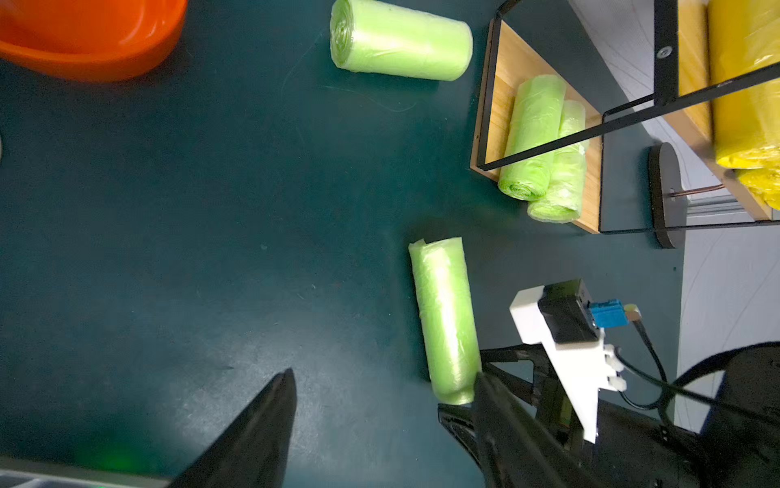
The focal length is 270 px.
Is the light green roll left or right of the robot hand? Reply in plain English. Right, that's it.
